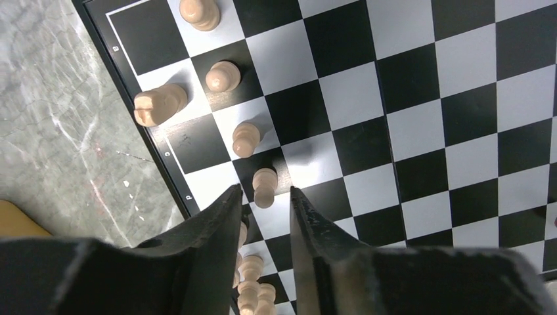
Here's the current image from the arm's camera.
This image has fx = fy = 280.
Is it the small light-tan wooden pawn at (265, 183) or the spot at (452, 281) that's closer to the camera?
spot at (452, 281)
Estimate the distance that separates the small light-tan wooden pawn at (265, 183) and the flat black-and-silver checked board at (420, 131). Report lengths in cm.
9.8
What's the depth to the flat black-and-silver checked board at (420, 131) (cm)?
16.9
